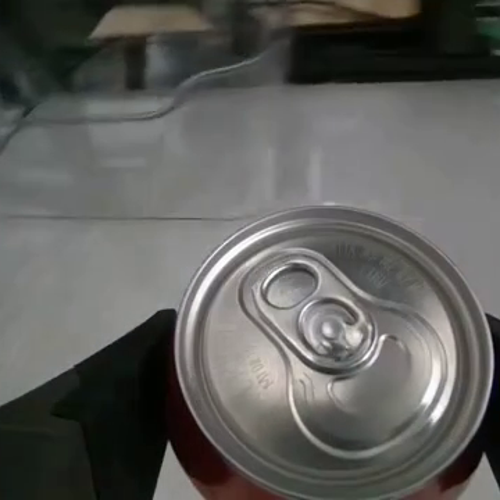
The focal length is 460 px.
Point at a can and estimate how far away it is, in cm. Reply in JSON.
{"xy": [331, 379], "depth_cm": 7.9}
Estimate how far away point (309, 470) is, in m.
0.07
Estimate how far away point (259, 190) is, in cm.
30.9
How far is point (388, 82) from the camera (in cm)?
38.1
